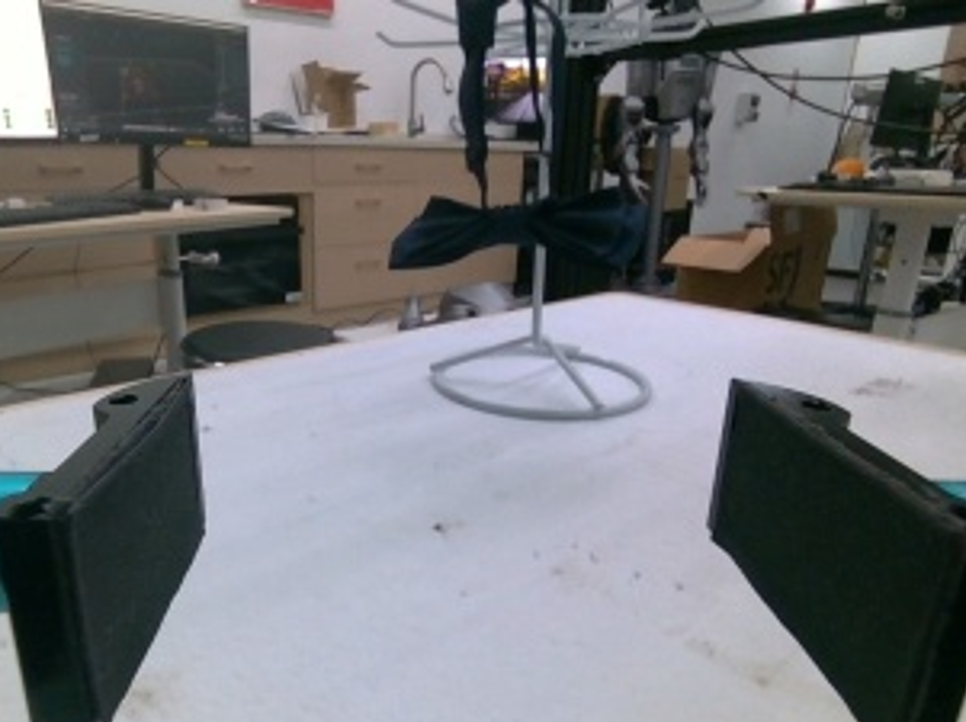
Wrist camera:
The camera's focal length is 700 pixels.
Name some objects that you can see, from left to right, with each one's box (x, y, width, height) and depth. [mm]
- computer monitor: [42, 0, 208, 148]; 1754 mm
- black keyboard: [51, 189, 167, 20]; 1752 mm
- black stool: [180, 321, 154, 48]; 1372 mm
- cardboard box: [302, 61, 67, 67]; 3108 mm
- dark blue bow tie: [388, 189, 260, 81]; 323 mm
- cardboard box: [639, 148, 54, 64]; 3857 mm
- cardboard box: [664, 205, 174, 106]; 2300 mm
- computer monitor: [870, 71, 74, 89]; 2328 mm

